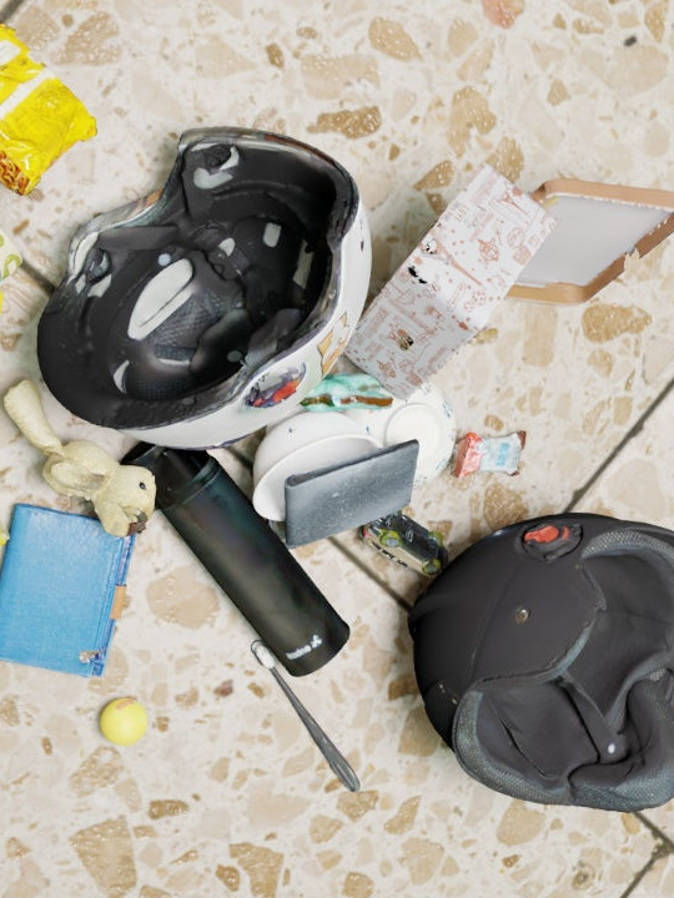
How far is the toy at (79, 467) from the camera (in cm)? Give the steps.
Edge pixels: (2, 397), (151, 516)
True size parallel to the image plane ≈ 15.3 cm
Apparent size = √((151 - 2)² + (516 - 397)²) = 191 px
Focal length ≈ 1150 px
Distance = focal length · true size / apparent size = 1150 · 15.3 / 191 = 92.1 cm
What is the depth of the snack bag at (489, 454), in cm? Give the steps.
Edge pixels: (455, 455), (521, 454)
True size parallel to the image plane ≈ 6.0 cm
Apparent size = √((521 - 455)² + (455 - 454)²) = 66 px
Distance = focal length · true size / apparent size = 1150 · 6.0 / 66 = 104.5 cm
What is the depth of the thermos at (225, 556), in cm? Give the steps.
Edge pixels: (145, 443), (321, 667)
True size parallel to the image plane ≈ 24.6 cm
Apparent size = √((321 - 145)² + (667 - 443)²) = 285 px
Distance = focal length · true size / apparent size = 1150 · 24.6 / 285 = 99.3 cm
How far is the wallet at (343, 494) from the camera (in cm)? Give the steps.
Edge pixels: (284, 514), (414, 474)
True size parallel to the image plane ≈ 11.5 cm
Apparent size = √((414 - 284)² + (514 - 474)²) = 136 px
Distance = focal length · true size / apparent size = 1150 · 11.5 / 136 = 97.2 cm
